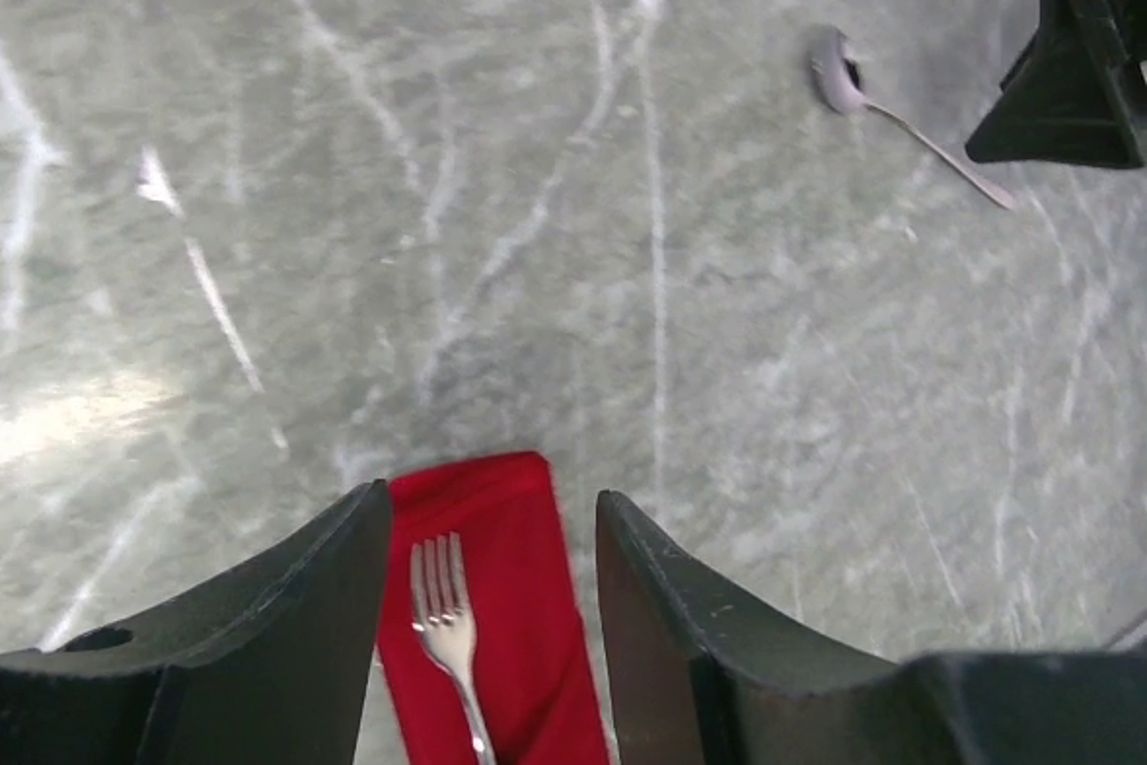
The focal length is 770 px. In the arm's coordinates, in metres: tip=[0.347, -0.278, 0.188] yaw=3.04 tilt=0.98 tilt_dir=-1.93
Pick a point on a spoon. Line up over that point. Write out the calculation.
Spoon: pixel (838, 76)
Where the gripper would land: (359, 476)
Offset right in the picture ≈ 0.232 m
Offset up in the picture ≈ 0.205 m
Picture right, in the arm's axes = (cos(yaw), sin(yaw)) = (cos(3.04), sin(3.04)) = (-0.995, 0.101)
Picture up, in the arm's axes = (-sin(yaw), cos(yaw)) = (-0.101, -0.995)
Move = offset right × picture right + offset up × picture up = 0.232 × (-0.995, 0.101) + 0.205 × (-0.101, -0.995) = (-0.252, -0.181) m
Goal = tip + move = (0.347, -0.278) + (-0.252, -0.181) = (0.095, -0.459) m
Length of the move = √((-0.252)² + (-0.181)²) = 0.310 m
Lined up before the move (within 0.02 m)? 0.310 ≥ 0.02, so no
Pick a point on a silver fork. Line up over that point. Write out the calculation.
Silver fork: pixel (443, 621)
Where the gripper would land: (359, 476)
Offset right in the picture ≈ 0.033 m
Offset up in the picture ≈ -0.057 m
Picture right, in the arm's axes = (cos(yaw), sin(yaw)) = (cos(3.04), sin(3.04)) = (-0.995, 0.101)
Picture up, in the arm's axes = (-sin(yaw), cos(yaw)) = (-0.101, -0.995)
Move = offset right × picture right + offset up × picture up = 0.033 × (-0.995, 0.101) + (-0.057) × (-0.101, -0.995) = (-0.027, 0.060) m
Goal = tip + move = (0.347, -0.278) + (-0.027, 0.060) = (0.320, -0.218) m
Length of the move = √((-0.027)² + 0.060²) = 0.066 m
Lined up before the move (within 0.02 m)? 0.066 ≥ 0.02, so no
